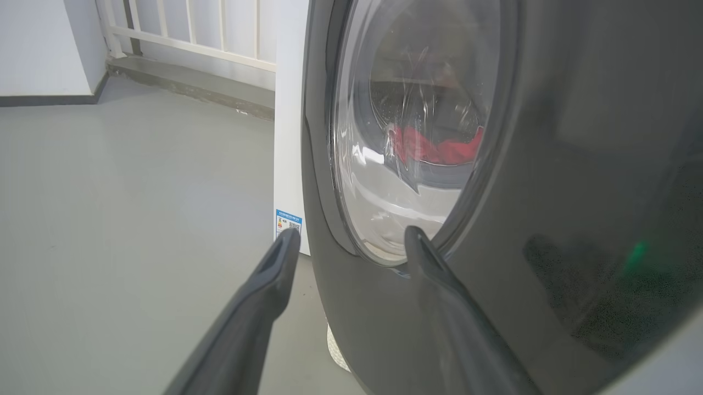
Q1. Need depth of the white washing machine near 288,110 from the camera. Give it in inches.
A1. approx. 18 in

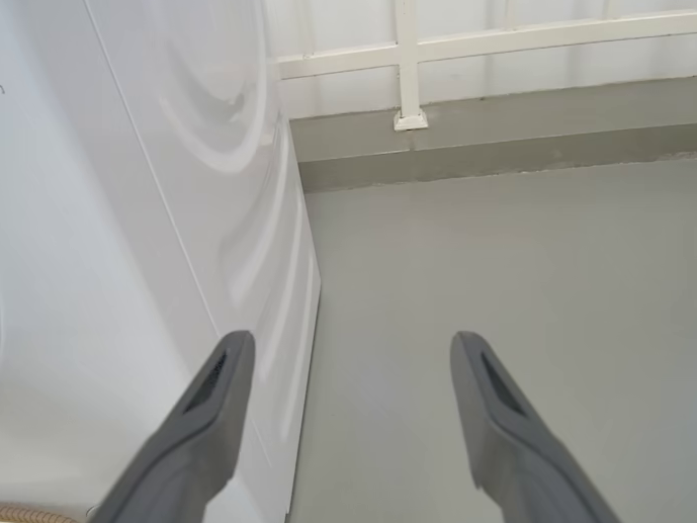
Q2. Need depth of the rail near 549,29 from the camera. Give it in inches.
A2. approx. 44 in

